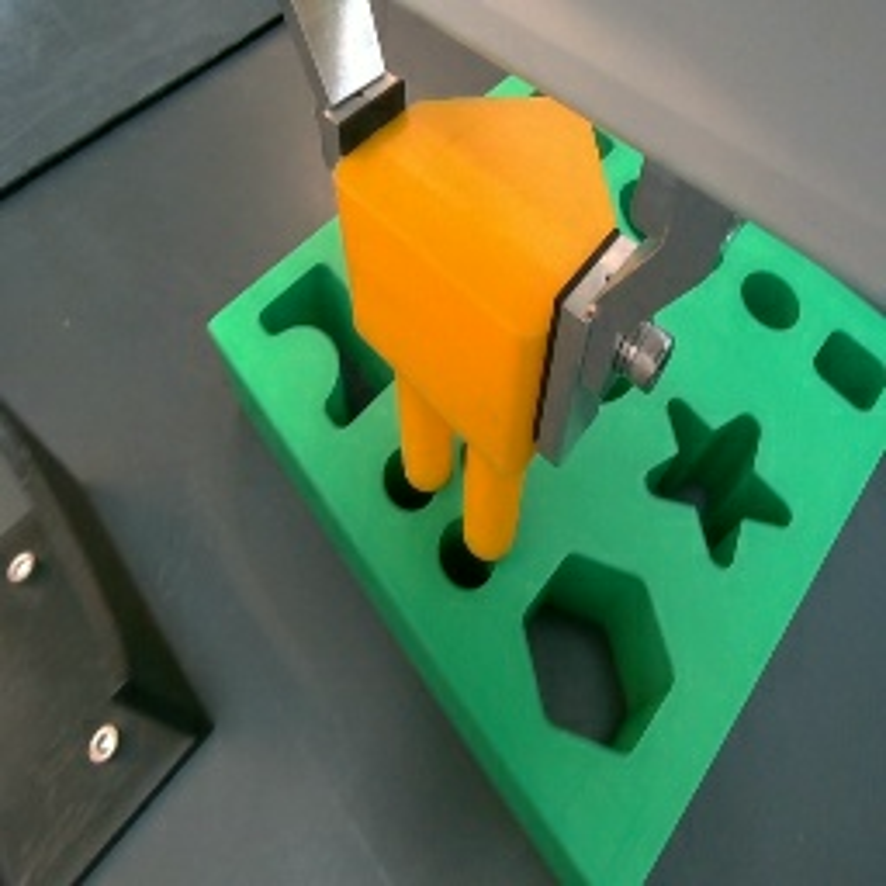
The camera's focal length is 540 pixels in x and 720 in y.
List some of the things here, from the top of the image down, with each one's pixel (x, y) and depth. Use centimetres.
green shape sorting board: [690, 524], 20.6 cm
black plastic part: [95, 707], 22.1 cm

